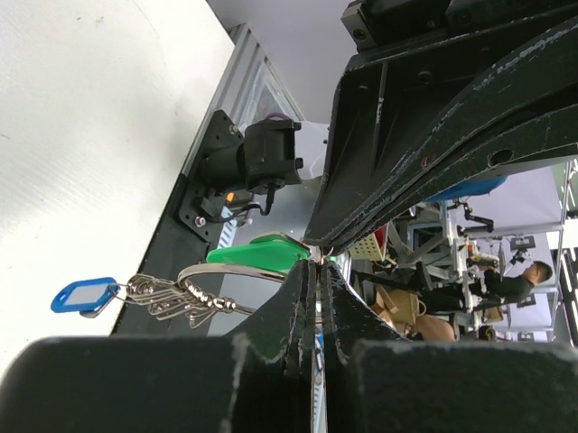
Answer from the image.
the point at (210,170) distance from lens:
53.3 centimeters
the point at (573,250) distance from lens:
375.2 centimeters
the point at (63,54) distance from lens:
39.1 centimeters
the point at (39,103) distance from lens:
36.5 centimeters
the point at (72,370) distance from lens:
3.4 centimeters
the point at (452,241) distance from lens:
245.6 centimeters
